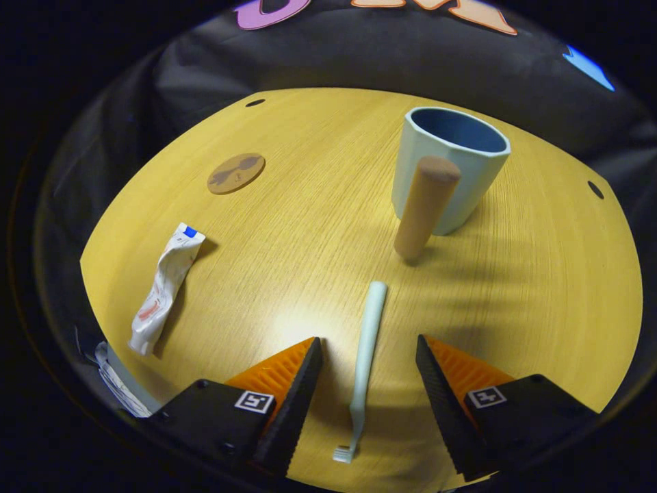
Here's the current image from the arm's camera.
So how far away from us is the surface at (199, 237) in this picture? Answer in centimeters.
Seen from the camera, the surface at (199, 237) lies at a depth of 19.8 centimeters.

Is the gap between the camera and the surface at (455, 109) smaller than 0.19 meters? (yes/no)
No

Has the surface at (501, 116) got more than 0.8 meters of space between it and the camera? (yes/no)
No

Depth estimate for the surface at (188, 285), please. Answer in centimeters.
The surface at (188, 285) has a depth from the camera of 19.1 centimeters.

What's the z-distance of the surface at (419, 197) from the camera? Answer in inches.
From where the picture was taken, the surface at (419, 197) is about 4.0 inches away.

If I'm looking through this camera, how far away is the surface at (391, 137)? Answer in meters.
The z-distance from the camera to the surface at (391, 137) is 0.270 meters.

